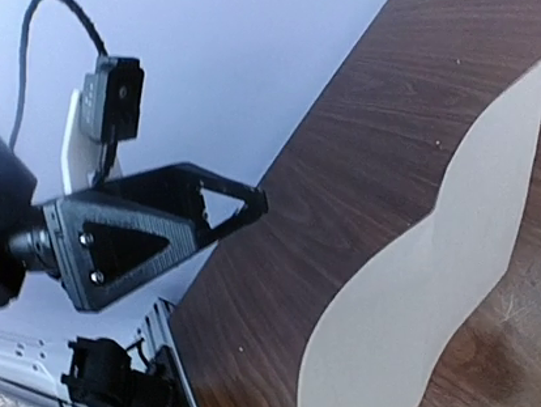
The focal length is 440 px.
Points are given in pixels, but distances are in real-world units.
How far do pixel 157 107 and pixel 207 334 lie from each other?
32.7cm

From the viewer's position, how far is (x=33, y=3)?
50.5cm

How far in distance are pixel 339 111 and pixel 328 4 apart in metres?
0.21

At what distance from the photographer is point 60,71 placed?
0.55m

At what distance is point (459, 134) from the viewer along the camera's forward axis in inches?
15.69

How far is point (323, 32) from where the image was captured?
2.229ft

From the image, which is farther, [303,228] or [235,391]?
[303,228]

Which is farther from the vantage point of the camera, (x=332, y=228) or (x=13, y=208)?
(x=332, y=228)

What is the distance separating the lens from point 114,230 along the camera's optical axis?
0.751 ft

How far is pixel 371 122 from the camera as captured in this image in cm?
51.9

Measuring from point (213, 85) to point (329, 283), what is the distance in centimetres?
35.7

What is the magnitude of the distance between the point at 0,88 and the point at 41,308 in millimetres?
357

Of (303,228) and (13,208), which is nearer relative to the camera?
(13,208)

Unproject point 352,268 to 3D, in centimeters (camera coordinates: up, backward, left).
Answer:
(-6.4, -42.7, -8.0)

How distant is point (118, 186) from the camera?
0.27m

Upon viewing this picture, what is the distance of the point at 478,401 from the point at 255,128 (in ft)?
1.72

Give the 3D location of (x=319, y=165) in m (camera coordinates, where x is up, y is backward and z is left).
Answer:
(0.048, -0.558, -0.062)

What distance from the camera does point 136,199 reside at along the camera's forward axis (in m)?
0.28

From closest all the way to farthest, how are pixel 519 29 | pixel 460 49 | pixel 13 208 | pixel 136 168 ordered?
1. pixel 13 208
2. pixel 519 29
3. pixel 460 49
4. pixel 136 168

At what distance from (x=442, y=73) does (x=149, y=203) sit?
1.158ft

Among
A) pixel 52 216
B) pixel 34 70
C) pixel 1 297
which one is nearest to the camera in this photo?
pixel 52 216

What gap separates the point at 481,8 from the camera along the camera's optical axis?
0.46 m

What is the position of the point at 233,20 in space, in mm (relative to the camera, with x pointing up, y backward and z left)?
(272, -623, 57)
